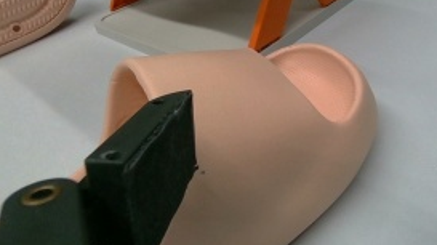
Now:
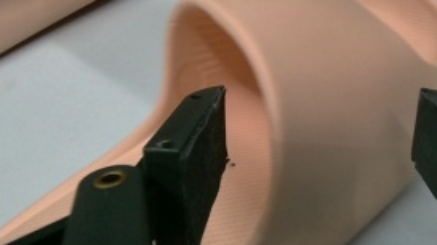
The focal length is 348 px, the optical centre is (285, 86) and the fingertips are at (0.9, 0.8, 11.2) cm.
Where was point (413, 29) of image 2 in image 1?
[336, 91]
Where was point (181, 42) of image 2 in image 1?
[121, 98]
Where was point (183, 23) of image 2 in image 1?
[123, 81]
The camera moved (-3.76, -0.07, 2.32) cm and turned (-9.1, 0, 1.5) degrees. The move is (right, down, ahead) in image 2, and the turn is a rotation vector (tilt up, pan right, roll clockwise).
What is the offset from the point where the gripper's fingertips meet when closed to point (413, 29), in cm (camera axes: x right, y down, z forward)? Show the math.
Match in image 1: (336, 91)
Lens distortion: small
With the camera's turn undone = (336, 91) rotated by (9.1, 0, -1.5) degrees = (336, 34)
Parallax in x = 336 − 413 = -77 px
Pixels from centre = 336 − 285 = 51 px
Depth = (focal length × move right − pixels from centre × move ahead) / parallax = (348 × (-3.76) − 51 × 2.32) / (-77) = (-1308.48 − 118.32) / (-77) = -1426.8 / (-77) = 18.5 cm
Right of the camera = (x − centre x) × depth / focal length = (413 − 285) × 18.5 / 348 = 6.8 cm
Down from the camera = (y − centre y) × depth / focal length = (29 − 86) × 18.5 / 348 = -3.0 cm
From the fingertips = (right, down, depth) − fingertips = (6.8, -3.0, 18.5) − (0.9, 0.8, 11.2) = (5.9, -3.8, 7.3) cm
Would closing now pinch that exact spot? no
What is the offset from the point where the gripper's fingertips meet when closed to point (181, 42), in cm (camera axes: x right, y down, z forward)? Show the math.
Match in image 1: (121, 98)
Lens distortion: small
With the camera's turn undone = (121, 98) rotated by (9.1, 0, -1.5) degrees = (120, 47)
Parallax in x = 120 − 181 = -61 px
Pixels from centre = 120 − 285 = -165 px
Depth = (focal length × move right − pixels from centre × move ahead) / parallax = (348 × (-3.76) − (-165) × 2.32) / (-61) = (-1308.48 − (-382.8)) / (-61) = -925.68 / (-61) = 15.2 cm
Right of the camera = (x − centre x) × depth / focal length = (181 − 285) × 15.2 / 348 = -4.5 cm
Down from the camera = (y − centre y) × depth / focal length = (42 − 86) × 15.2 / 348 = -1.9 cm
From the fingertips = (right, down, depth) − fingertips = (-4.5, -1.9, 15.2) − (0.9, 0.8, 11.2) = (-5.4, -2.7, 4.0) cm
Would closing now pinch that exact spot? no
